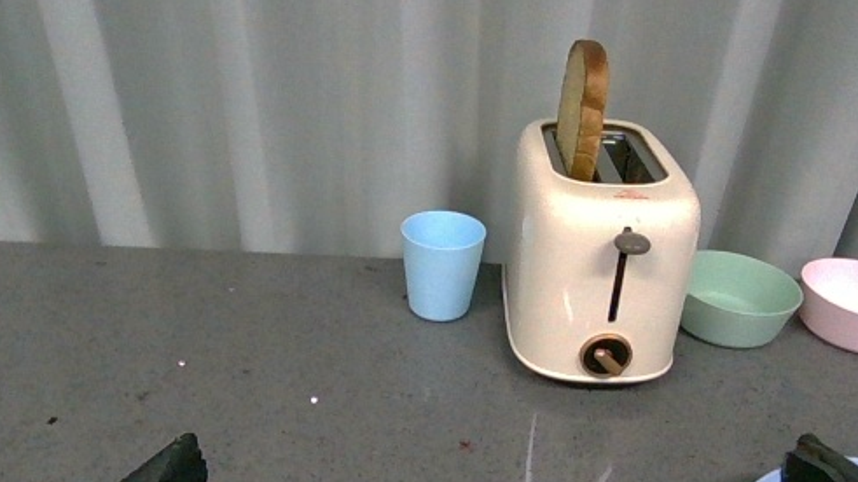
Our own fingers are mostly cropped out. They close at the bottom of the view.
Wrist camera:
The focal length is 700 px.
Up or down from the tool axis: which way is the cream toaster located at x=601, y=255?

Down

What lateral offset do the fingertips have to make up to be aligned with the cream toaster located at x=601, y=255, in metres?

Right 0.117 metres

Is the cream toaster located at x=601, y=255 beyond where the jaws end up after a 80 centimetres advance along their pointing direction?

No

